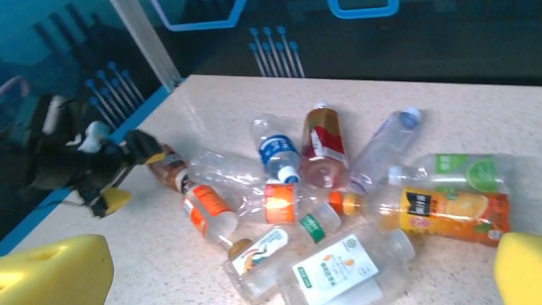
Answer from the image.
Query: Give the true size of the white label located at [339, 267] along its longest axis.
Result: At full length, the white label located at [339, 267] measures close to 86 mm.
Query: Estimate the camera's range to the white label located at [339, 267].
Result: By my estimate, the white label located at [339, 267] is 453 mm from the camera.
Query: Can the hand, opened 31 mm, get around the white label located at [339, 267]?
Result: No.
